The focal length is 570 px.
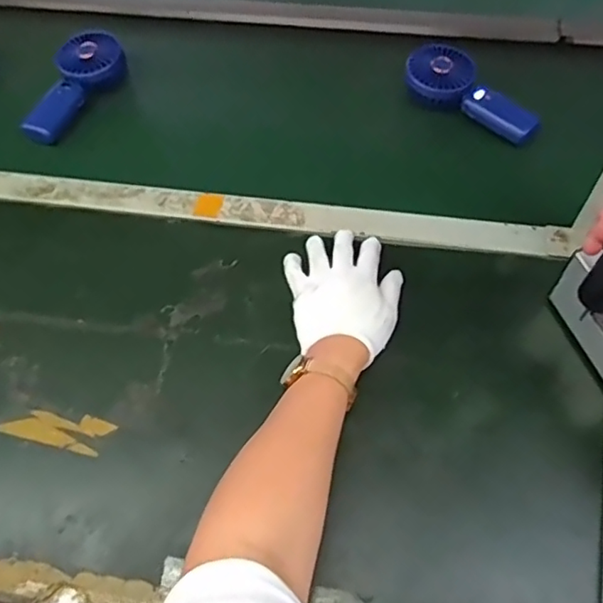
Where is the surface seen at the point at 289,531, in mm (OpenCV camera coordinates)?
(-8, 152, 376)

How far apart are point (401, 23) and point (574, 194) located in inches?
13.82

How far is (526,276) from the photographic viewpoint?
1.933ft

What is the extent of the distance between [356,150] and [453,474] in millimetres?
459

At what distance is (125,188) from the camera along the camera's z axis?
660 millimetres

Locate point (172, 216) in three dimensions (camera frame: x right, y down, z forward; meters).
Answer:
(-0.145, -0.096, 0.640)

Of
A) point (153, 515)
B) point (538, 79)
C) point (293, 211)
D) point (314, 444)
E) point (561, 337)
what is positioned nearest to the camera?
point (314, 444)

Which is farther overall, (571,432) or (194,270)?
(194,270)

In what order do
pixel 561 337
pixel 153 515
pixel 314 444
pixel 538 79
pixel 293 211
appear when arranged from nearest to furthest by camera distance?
pixel 314 444 < pixel 153 515 < pixel 561 337 < pixel 293 211 < pixel 538 79

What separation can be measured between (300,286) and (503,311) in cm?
20.6

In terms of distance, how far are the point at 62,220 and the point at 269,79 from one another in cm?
34.4

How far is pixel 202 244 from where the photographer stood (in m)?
0.620

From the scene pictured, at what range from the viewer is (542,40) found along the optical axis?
2.589 feet

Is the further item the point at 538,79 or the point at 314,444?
the point at 538,79

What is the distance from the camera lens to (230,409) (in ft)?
1.733

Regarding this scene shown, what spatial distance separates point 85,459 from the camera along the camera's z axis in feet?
1.652

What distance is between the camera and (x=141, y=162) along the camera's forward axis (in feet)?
2.501

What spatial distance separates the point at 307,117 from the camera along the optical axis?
2.552 feet

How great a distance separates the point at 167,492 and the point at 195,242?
265 mm

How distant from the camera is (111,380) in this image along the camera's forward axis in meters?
0.541

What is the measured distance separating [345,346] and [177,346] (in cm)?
17.2

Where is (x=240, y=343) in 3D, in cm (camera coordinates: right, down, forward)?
(-6.0, 4.1, 56.0)
